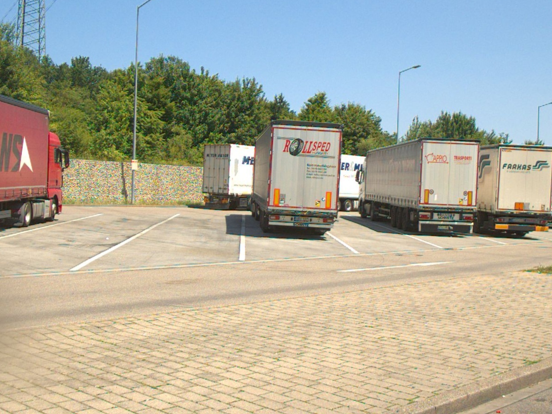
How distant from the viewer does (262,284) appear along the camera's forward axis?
13.1 meters

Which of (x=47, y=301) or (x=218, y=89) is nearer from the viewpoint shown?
(x=47, y=301)

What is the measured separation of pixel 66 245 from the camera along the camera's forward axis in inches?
793

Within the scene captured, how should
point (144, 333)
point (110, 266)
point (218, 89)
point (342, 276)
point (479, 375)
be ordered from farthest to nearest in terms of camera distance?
point (218, 89)
point (110, 266)
point (342, 276)
point (144, 333)
point (479, 375)

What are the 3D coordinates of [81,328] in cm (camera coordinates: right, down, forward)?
(-197, 117, 754)

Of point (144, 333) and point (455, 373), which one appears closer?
point (455, 373)

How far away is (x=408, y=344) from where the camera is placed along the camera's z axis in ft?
25.0

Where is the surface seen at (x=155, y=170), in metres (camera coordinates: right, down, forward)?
(-8.07, -2.35, 50.11)

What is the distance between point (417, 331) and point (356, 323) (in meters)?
0.73

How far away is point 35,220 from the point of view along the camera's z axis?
25504 mm

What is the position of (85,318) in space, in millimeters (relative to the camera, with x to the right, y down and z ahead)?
(-2309, 1289, 9025)

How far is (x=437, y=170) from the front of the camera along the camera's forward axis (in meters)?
32.2

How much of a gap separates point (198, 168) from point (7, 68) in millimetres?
14489

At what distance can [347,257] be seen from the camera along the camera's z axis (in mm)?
20633

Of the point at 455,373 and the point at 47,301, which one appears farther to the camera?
the point at 47,301

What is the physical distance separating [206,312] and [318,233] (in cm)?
2094

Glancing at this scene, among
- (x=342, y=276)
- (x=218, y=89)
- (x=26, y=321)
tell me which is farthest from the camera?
(x=218, y=89)

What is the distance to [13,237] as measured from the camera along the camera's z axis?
867 inches

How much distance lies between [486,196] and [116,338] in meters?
29.6

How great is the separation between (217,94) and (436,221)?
104 feet

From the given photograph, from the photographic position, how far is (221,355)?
22.1 feet

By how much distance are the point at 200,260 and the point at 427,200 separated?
16.1 meters

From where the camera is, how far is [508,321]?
9.07 metres
